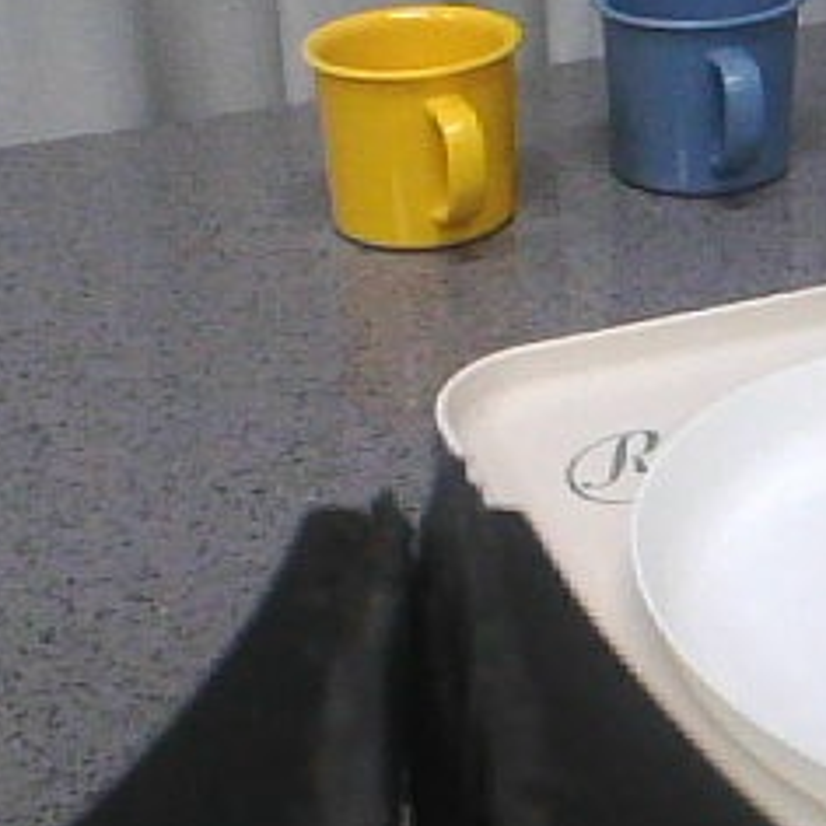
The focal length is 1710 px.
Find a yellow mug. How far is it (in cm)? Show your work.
Pixel: (414, 82)
Edges: (323, 126), (516, 126)
Size in pixels = 516 - 323 = 193 px
Physical size ≈ 6.8 cm
Depth = focal length * physical size / size in pixels = 1710 * 6.8 / 193 = 60.2 cm
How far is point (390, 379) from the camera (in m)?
0.52
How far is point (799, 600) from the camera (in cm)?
40.0
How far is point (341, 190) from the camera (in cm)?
62.1
